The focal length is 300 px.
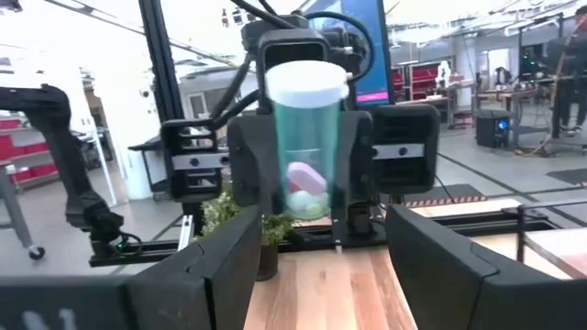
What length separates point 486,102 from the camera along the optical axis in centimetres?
484.8

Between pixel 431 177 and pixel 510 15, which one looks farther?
pixel 510 15

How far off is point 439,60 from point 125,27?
469.3 centimetres

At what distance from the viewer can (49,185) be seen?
525.5cm

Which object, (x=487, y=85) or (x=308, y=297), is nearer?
(x=308, y=297)

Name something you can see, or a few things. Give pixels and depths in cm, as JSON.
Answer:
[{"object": "bottle", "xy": [308, 157], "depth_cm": 12.1}]

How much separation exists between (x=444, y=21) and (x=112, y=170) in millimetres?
5814

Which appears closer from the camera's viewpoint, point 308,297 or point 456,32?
point 308,297

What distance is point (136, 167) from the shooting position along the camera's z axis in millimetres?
4286

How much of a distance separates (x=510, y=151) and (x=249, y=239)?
5.254 meters

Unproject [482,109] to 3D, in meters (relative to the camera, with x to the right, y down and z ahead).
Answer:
(3.052, -0.927, 4.843)

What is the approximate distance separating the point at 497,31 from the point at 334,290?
222.20 inches

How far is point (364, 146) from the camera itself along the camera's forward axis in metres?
0.184

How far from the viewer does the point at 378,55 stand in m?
0.810

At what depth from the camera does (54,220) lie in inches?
159.13

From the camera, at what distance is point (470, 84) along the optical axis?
488.1 cm

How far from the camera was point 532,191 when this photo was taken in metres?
2.863

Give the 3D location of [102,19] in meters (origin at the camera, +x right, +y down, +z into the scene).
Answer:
(-2.451, -1.837, 3.687)
